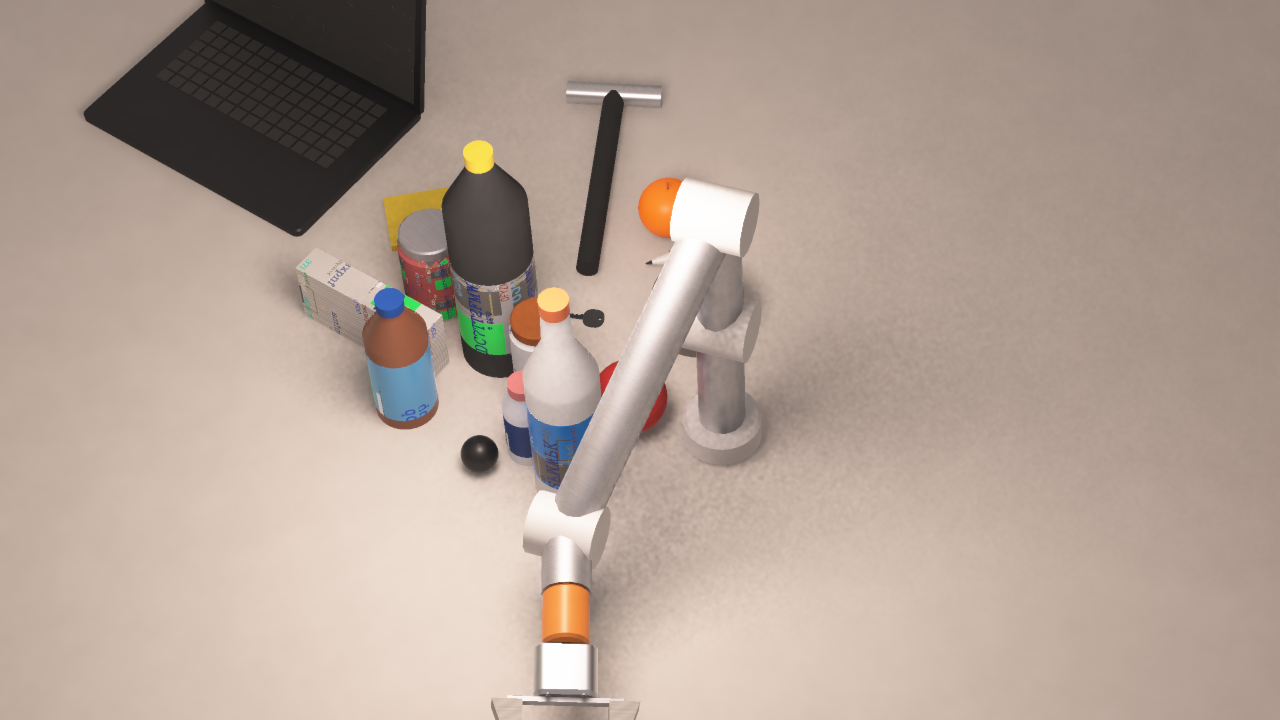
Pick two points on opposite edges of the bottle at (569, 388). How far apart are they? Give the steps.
Real size ~ 7.3 cm
Endpoints: (525, 394), (599, 385)
Size in pixels = sqrt((599 - 525)**2 + (394 - 385)**2) = 75 px
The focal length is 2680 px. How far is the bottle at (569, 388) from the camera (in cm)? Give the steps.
Distance from the camera = focal length * real size / size in pixels = 2680 * 7.3 / 75 = 260.9 cm
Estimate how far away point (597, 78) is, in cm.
314.7
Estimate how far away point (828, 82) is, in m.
3.128
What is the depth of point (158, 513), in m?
2.787
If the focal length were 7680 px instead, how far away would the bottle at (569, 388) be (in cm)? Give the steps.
Distance from the camera = focal length * real size / size in pixels = 7680 * 7.3 / 75 = 747.5 cm
